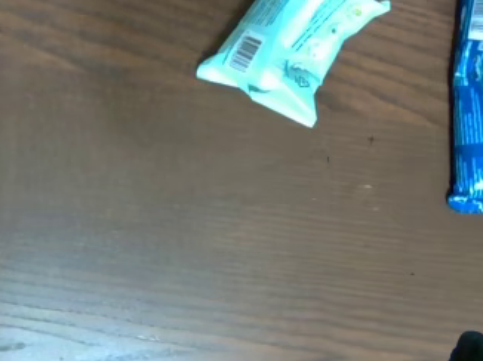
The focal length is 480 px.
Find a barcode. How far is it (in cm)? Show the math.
Location: (245, 52)
Edges: (237, 69), (254, 35)
Size in the image = sqrt((254 - 237)^2 + (69 - 35)^2) = 38 px
Actual size: about 2.5 cm
Depth = focal length * actual size / size in the image = 480 * 2.5 / 38 = 31.6 cm
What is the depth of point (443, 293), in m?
0.374
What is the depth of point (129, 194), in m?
0.324
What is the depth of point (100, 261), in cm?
32.0
